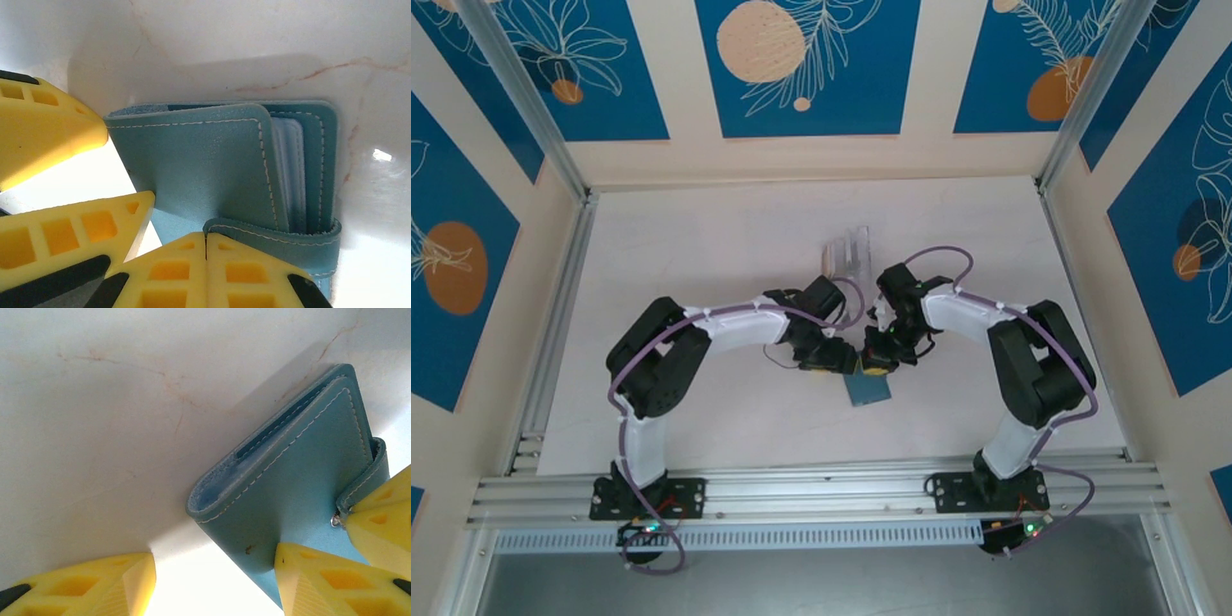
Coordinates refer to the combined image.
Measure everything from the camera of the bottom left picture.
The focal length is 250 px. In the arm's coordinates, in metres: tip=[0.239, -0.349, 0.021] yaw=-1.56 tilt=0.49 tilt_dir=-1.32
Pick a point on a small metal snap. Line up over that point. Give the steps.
Small metal snap: at (335, 520)
Where the gripper would land: (202, 546)
Error right in the picture ≈ 0.051 m
Error up in the picture ≈ 0.006 m
Picture right, in the arm's axes = (cos(yaw), sin(yaw)) = (cos(-1.56), sin(-1.56)) = (0.011, -1.000)
Picture up, in the arm's axes = (-sin(yaw), cos(yaw)) = (1.000, 0.011)
Move = error right × picture right + error up × picture up = 0.051 × (0.011, -1.000) + 0.006 × (1.000, 0.011) = (0.007, -0.051) m
Target = tip + move = (0.239, -0.349) + (0.007, -0.051) = (0.246, -0.400) m
Length of the move = √(0.007² + (-0.051)²) = 0.051 m
Lined up before the move (within 0.02 m)? 0.051 ≥ 0.02, so no
